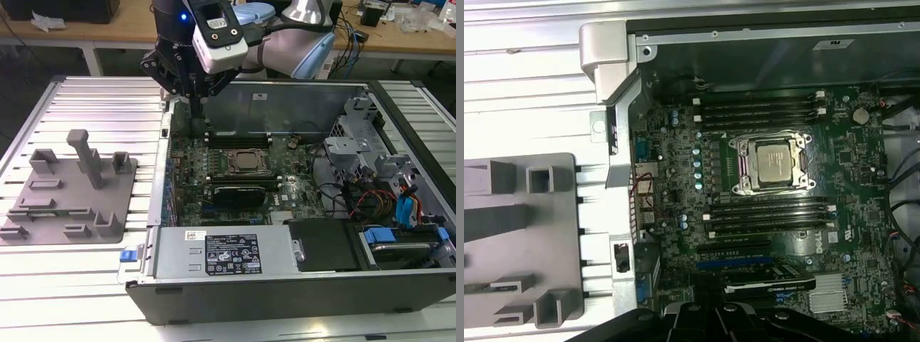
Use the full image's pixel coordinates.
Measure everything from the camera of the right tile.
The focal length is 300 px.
Q: Depth estimate for the green motherboard at pixel (853,178), please.
1: 75.3 cm
2: 36.3 cm
A: 2: 36.3 cm
Q: How much is the distance from the green motherboard at pixel (853,178) to the CPU socket at pixel (772,162)?
1: 15.9 cm
2: 10.4 cm
A: 2: 10.4 cm
Q: Checking: how far is the spot at (632,78) from my camera right now?
1: 22.0 cm
2: 10.2 cm
A: 1: 22.0 cm
Q: How distant is the spot at (655,270) from the spot at (613,103)?
1: 24.2 cm
2: 16.2 cm
A: 2: 16.2 cm
Q: Of the spot at (613,103) and the CPU socket at pixel (772,162), which one is farther from the camera?
1: the spot at (613,103)
2: the CPU socket at pixel (772,162)
A: 2: the CPU socket at pixel (772,162)
Q: How far from the camera would you say the spot at (804,263) is?
1: 35.6 cm
2: 25.2 cm
A: 1: 35.6 cm
Q: What's the depth of the spot at (655,270) in this frame?
1: 28.5 cm
2: 54.2 cm
A: 1: 28.5 cm
Q: Please tell me the depth of the spot at (569,74) as seen from the camera.
1: 37.8 cm
2: 17.5 cm
3: 81.6 cm
A: 1: 37.8 cm
